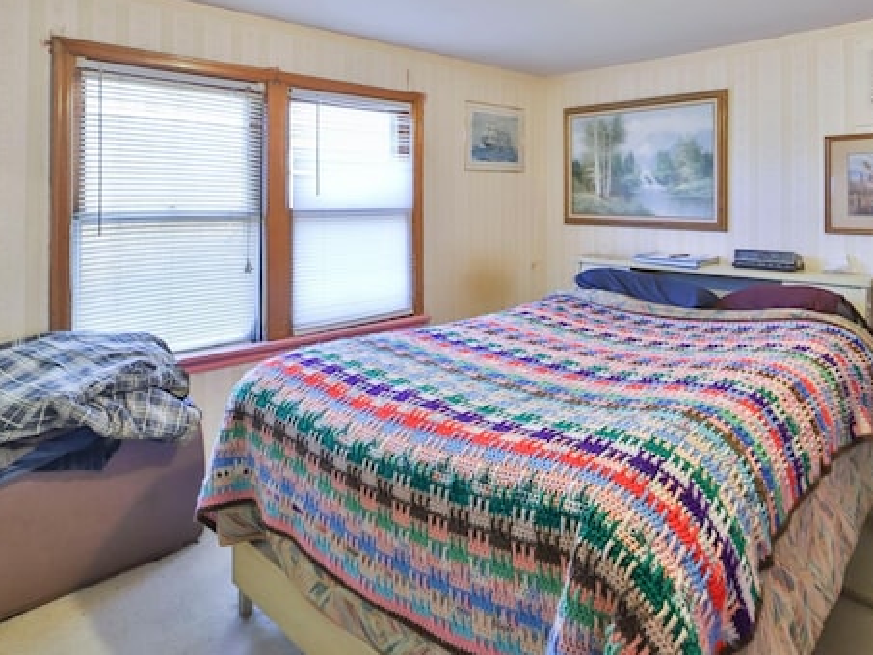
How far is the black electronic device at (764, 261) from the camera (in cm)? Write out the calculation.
Opposite edges: (733, 258), (804, 262)
True size ≈ 37.9 cm
Size in the image = √((804 − 733)² + (262 − 258)²) = 71 px
Focal length ≈ 610 px
Depth = focal length × true size / size in the image = 610 × 37.9 / 71 = 325.6 cm
